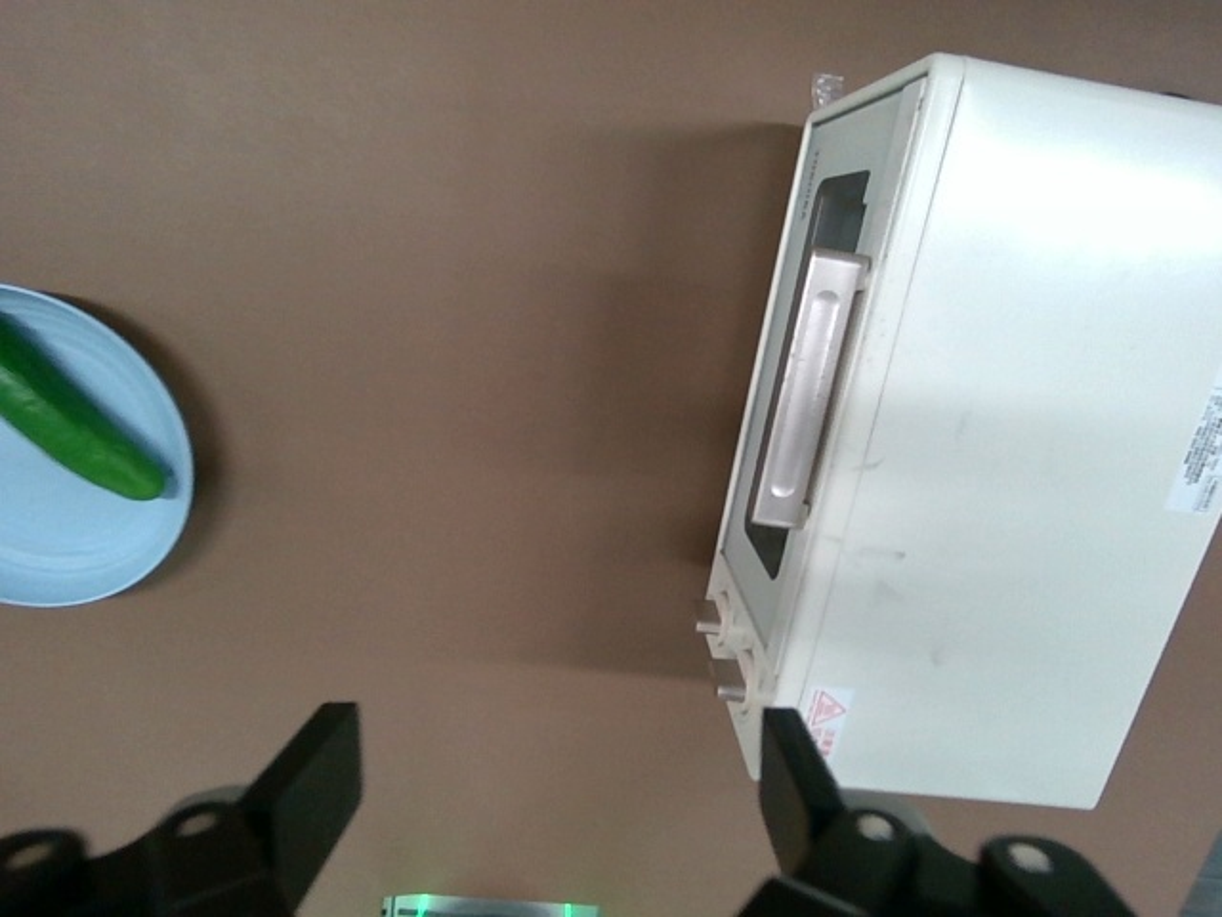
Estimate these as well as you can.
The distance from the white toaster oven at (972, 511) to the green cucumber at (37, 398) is 0.551 metres.
